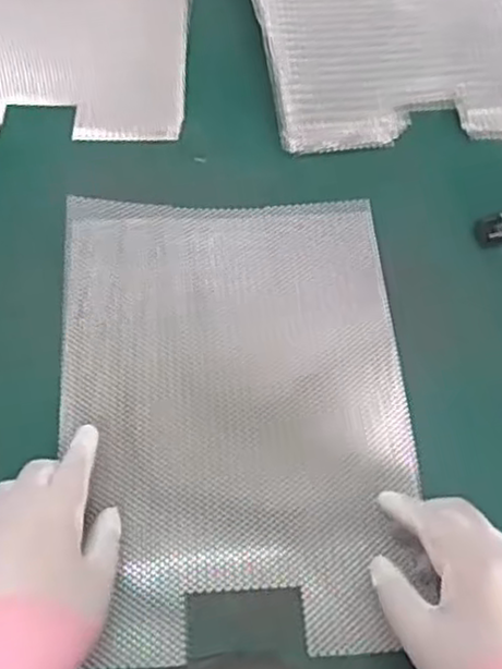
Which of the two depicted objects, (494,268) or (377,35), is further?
(377,35)

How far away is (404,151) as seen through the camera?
26.52 inches

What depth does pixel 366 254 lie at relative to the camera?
61.7 cm

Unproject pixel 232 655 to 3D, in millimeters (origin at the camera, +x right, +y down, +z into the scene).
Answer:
(-11, 197, 502)

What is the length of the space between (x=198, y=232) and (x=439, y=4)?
13.29 inches

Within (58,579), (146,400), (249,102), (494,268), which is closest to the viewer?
(58,579)

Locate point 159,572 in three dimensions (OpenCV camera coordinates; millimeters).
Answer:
(-59, 153, 520)

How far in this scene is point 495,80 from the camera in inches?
27.06

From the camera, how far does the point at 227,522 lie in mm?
548

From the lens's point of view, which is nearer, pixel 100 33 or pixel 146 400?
pixel 146 400

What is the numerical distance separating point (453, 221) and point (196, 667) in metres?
0.40

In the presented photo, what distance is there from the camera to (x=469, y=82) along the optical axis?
2.255ft

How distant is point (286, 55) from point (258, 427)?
334mm

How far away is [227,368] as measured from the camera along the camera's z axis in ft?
1.96

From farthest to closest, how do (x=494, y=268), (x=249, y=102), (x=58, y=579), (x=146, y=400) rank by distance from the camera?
1. (x=249, y=102)
2. (x=494, y=268)
3. (x=146, y=400)
4. (x=58, y=579)

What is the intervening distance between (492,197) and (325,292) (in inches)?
7.02

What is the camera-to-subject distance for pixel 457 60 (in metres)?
0.70

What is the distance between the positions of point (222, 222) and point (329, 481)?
0.22 meters

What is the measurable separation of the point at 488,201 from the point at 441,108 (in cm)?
9.7

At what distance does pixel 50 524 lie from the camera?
0.46 meters

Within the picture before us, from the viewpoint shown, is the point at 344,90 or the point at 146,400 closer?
the point at 146,400

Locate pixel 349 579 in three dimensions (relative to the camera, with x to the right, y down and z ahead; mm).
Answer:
(64, 158, 525)

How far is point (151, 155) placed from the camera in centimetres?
66.0
